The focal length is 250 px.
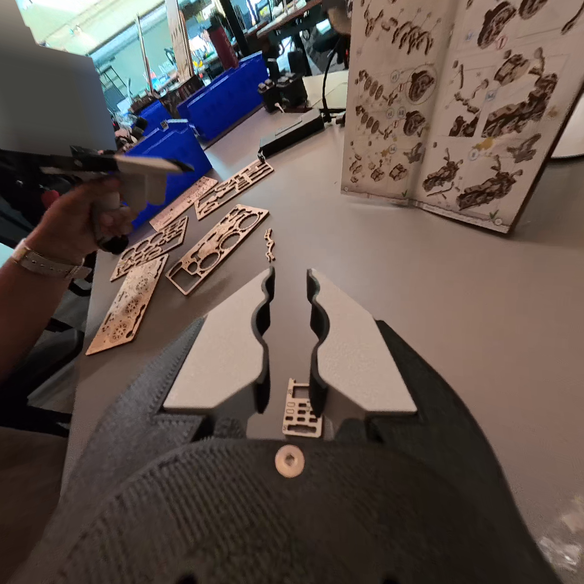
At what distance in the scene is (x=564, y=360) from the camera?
0.132 m

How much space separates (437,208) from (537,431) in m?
0.178

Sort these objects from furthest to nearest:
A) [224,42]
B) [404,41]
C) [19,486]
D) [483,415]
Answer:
1. [224,42]
2. [19,486]
3. [404,41]
4. [483,415]

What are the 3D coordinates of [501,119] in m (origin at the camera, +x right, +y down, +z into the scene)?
(0.141, -0.116, 0.165)

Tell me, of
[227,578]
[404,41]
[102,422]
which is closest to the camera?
[227,578]

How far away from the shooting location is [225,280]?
0.305m

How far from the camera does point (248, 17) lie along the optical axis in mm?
4155

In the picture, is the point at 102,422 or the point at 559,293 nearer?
the point at 102,422

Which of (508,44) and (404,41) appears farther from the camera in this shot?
(404,41)

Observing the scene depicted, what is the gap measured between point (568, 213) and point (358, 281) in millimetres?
154

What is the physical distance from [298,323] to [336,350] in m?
0.141

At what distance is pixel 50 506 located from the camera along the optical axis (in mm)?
219

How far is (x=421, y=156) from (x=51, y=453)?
0.483 metres

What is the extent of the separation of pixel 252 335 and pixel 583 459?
0.521ft

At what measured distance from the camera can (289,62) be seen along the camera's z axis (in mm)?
591

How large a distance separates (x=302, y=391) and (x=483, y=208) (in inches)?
7.81

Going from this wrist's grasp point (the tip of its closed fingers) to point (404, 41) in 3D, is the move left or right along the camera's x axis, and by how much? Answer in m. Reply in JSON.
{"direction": "right", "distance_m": 0.089}

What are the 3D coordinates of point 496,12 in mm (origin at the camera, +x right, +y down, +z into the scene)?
(126, -172, 151)

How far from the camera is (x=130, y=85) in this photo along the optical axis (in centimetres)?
427.0

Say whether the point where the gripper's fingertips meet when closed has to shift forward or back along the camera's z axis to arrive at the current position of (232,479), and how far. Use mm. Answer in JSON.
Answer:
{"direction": "back", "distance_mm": 106}

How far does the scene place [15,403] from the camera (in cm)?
33.9

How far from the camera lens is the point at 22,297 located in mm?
300

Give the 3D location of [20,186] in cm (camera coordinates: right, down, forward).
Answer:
(-101.0, -39.2, 91.3)

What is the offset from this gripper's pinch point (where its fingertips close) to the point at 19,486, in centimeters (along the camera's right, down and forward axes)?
(-25.0, 19.3, 7.3)

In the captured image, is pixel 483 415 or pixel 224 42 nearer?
pixel 483 415

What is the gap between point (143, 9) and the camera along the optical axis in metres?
4.147

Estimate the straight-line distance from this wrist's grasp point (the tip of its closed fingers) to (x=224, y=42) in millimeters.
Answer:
1133
